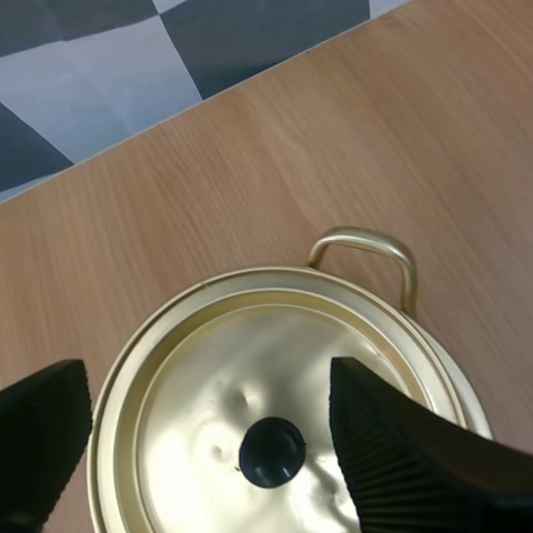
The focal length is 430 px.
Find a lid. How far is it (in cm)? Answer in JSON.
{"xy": [214, 390], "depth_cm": 21.6}
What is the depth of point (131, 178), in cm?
35.7
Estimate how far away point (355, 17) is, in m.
0.353
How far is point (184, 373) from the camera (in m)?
0.221
